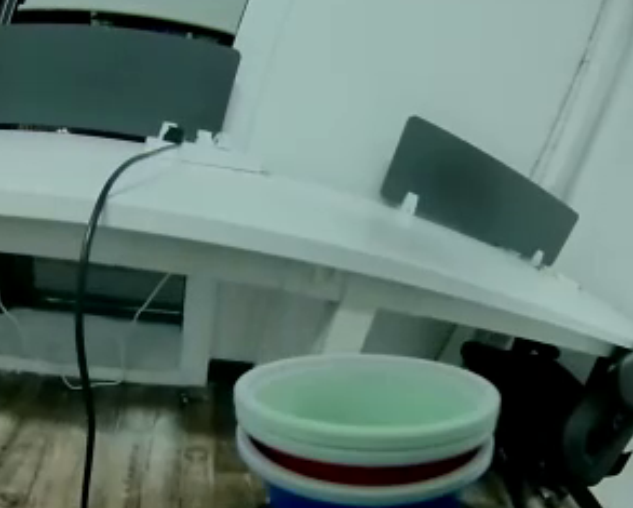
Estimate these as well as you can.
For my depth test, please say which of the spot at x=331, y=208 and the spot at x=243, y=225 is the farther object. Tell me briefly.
It's the spot at x=331, y=208.
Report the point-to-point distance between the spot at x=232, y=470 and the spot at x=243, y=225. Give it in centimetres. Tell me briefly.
About 80.3 centimeters, straight-line.
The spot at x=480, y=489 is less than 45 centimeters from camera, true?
No
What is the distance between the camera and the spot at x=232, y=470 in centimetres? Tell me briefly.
Maybe 77.6 centimeters.
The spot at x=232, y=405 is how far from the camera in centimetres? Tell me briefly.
101.7 centimeters.
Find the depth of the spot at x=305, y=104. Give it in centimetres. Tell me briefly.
I'd say 88.2 centimeters.
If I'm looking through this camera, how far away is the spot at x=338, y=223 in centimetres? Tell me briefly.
Looks like 42.3 centimeters.
